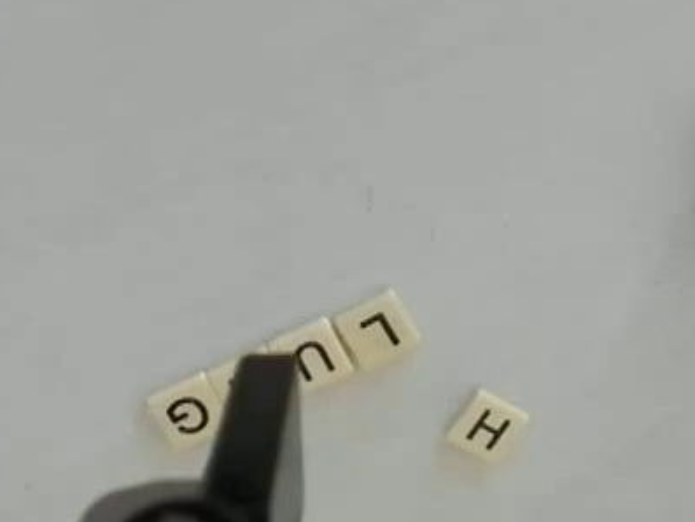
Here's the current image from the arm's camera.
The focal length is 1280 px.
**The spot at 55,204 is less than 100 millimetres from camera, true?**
no

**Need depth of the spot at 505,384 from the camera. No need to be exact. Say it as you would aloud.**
three hundred seventy-three millimetres

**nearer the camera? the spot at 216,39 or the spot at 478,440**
the spot at 216,39

